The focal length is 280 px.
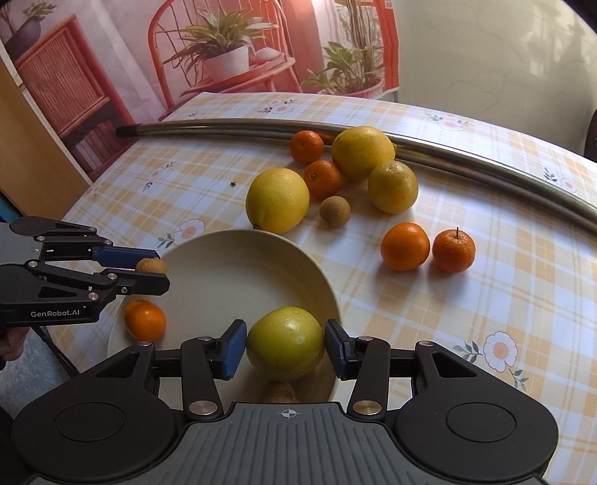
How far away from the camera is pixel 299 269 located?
20.9cm

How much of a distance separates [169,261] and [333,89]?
0.932m

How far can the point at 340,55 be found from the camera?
77.6 centimetres

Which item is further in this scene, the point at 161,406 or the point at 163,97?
the point at 163,97

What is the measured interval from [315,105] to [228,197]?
23.4 cm

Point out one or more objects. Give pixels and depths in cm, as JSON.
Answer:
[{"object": "green-yellow fruit", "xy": [286, 341], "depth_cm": 12.7}, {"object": "cream bowl", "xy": [231, 257], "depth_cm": 24.0}]

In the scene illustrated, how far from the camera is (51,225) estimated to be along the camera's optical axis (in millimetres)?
182

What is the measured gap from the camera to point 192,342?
0.093 meters

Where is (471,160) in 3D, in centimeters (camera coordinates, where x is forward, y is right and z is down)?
(22.3, 18.6, -10.1)

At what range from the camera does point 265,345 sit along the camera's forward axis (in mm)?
129

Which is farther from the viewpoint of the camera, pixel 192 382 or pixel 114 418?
pixel 192 382

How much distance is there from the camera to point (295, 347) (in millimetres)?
127

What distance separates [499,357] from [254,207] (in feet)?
0.744

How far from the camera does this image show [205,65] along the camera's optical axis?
620 millimetres

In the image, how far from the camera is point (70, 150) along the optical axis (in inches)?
22.08

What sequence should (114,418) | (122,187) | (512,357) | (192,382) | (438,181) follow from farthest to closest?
(122,187) → (438,181) → (512,357) → (192,382) → (114,418)

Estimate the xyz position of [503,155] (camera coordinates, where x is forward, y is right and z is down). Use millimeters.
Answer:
(253, 274, -134)

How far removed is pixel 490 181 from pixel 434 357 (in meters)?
0.242
